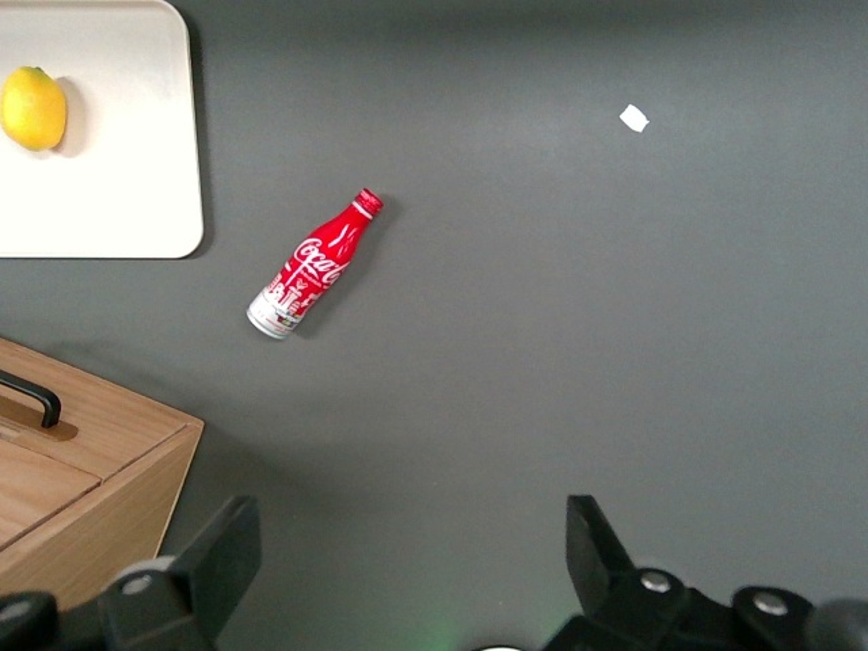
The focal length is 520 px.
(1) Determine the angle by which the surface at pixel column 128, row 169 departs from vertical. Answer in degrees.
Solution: 90 degrees
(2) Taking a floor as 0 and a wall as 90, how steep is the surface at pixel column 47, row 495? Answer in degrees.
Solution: 89 degrees
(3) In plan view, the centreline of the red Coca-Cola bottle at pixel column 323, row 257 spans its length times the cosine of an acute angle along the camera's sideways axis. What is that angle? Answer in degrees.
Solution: 47 degrees
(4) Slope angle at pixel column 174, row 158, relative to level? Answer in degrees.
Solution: 1 degree
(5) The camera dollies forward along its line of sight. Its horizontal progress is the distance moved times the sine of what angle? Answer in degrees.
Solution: 10 degrees
